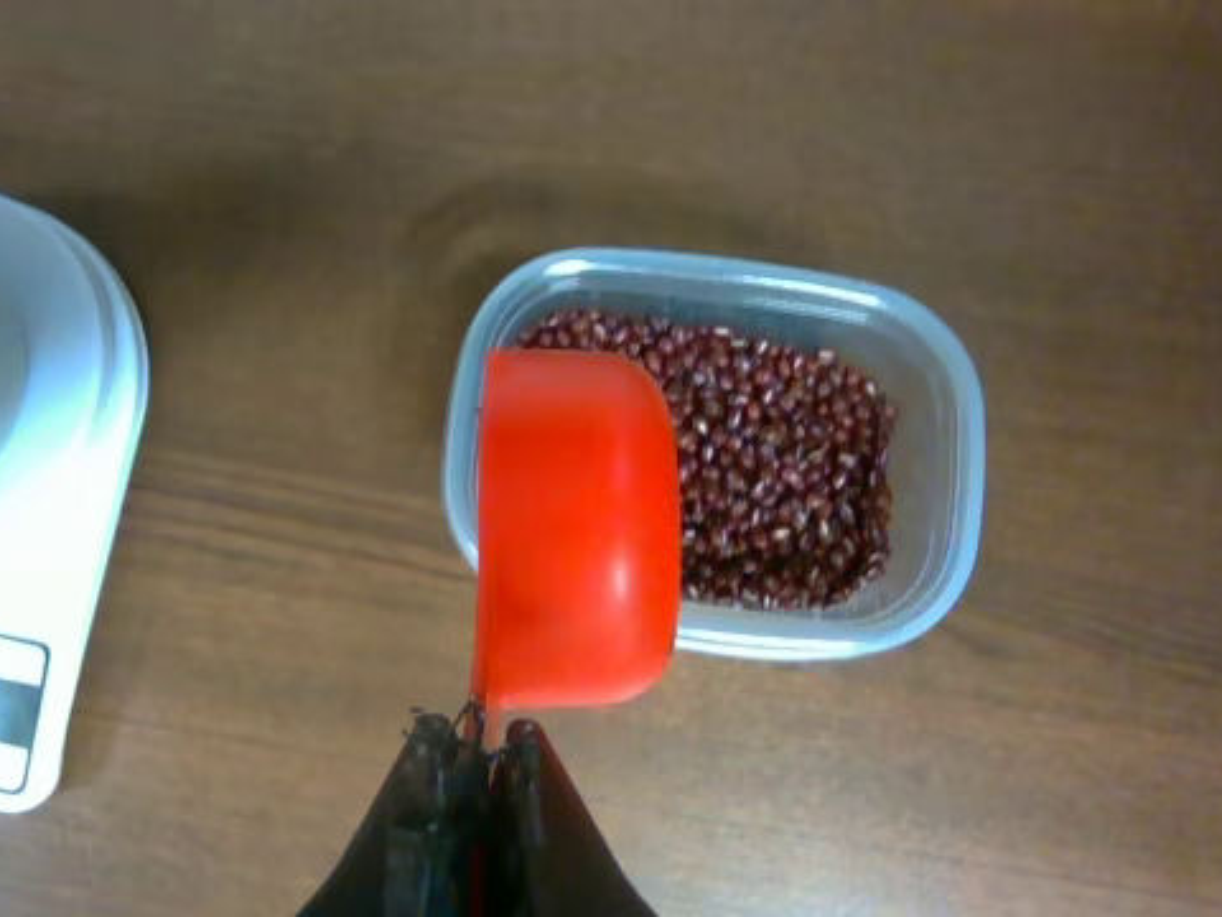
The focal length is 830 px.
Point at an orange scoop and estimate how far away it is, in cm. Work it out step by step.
Pixel: (576, 436)
Endpoints: (479, 527), (677, 533)
Size in the image = √((677 − 479)² + (533 − 527)²) = 198 px
Actual size ≈ 2.3 cm
Distance = focal length × actual size ÷ size in the image = 830 × 2.3 ÷ 198 = 9.6 cm
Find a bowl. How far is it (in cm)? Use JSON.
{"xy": [813, 309], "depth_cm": 26.5}
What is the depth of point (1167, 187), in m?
0.341
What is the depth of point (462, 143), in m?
0.352
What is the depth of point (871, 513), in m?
0.279
